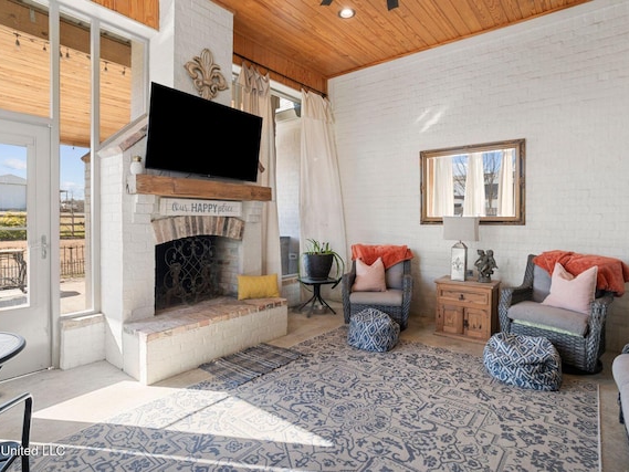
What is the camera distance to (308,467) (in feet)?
6.18

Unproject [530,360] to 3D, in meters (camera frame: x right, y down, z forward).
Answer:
(1.55, 0.90, 2.70)

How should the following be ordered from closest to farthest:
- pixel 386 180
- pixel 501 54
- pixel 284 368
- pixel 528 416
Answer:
pixel 528 416
pixel 284 368
pixel 501 54
pixel 386 180

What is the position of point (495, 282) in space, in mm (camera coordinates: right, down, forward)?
(1885, 482, 3902)

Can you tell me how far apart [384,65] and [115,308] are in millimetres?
4256

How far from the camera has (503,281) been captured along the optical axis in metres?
4.15

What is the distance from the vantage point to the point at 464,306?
3844 mm

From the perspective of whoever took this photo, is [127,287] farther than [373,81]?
No

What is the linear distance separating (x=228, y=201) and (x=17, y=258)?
175cm

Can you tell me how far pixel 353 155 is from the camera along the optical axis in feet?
17.5

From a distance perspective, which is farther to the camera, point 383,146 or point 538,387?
point 383,146

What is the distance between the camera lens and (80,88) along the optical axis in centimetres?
331

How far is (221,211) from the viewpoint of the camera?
149 inches

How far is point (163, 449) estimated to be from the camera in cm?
204

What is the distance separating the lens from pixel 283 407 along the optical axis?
2.47m

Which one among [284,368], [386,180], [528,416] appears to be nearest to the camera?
[528,416]

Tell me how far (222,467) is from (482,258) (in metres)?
3.16

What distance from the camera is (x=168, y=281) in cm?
369

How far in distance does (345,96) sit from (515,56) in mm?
2203

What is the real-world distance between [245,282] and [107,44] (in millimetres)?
2545

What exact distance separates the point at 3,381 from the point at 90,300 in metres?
0.80

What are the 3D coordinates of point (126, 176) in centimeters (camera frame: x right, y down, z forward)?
(-155, -49, 317)

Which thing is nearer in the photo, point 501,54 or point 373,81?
point 501,54
